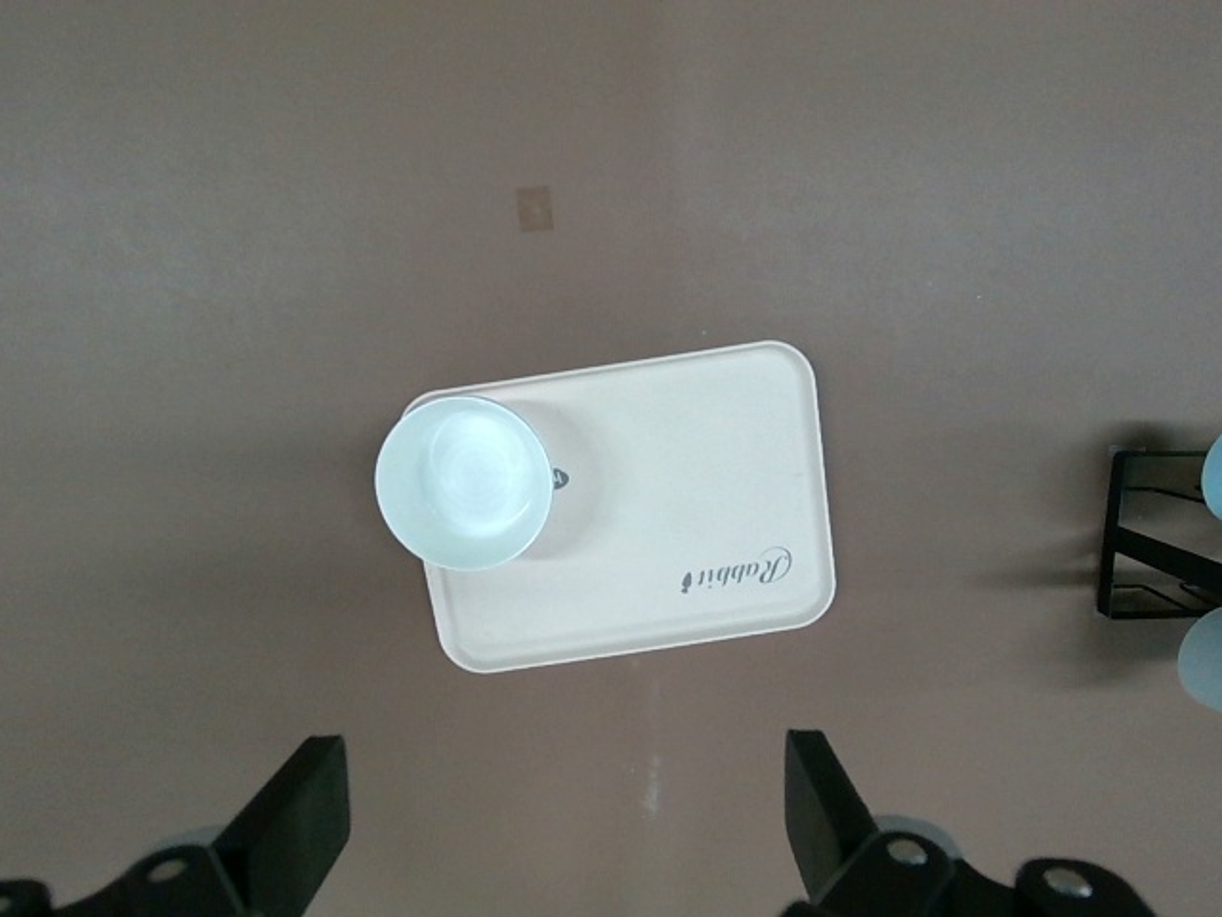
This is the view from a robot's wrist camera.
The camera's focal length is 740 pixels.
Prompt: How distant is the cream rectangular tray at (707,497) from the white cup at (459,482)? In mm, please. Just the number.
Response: 184

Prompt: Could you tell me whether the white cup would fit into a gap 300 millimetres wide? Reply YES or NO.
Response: YES

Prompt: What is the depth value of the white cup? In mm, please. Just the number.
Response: 539

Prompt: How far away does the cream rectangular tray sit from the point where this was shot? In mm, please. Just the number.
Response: 558

